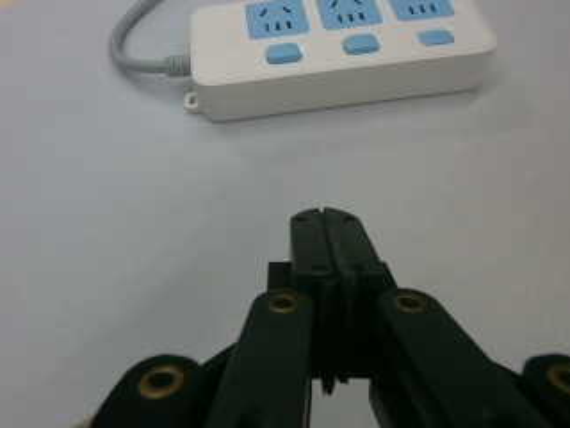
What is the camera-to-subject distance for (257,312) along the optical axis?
0.071 m

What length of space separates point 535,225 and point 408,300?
14.7 cm

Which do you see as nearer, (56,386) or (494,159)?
(56,386)

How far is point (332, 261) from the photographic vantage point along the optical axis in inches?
3.43

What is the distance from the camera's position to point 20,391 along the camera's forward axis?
6.23 inches

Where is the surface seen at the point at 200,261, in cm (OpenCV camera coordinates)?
(-4.0, 2.2, 18.3)

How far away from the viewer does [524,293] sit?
0.168 meters

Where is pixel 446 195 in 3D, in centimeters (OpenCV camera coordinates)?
(8.2, -0.9, 19.5)

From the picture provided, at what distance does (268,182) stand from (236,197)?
0.73 inches

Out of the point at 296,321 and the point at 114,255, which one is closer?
the point at 296,321

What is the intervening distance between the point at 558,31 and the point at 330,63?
0.562ft

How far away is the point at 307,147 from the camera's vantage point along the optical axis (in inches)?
8.43

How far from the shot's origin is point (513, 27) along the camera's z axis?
0.257 m

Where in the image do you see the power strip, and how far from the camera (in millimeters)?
[339, 50], 207 millimeters

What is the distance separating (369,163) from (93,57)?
0.652 feet

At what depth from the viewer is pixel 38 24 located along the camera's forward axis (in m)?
0.282

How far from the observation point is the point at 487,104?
0.734 ft

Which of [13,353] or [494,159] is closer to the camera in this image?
[13,353]
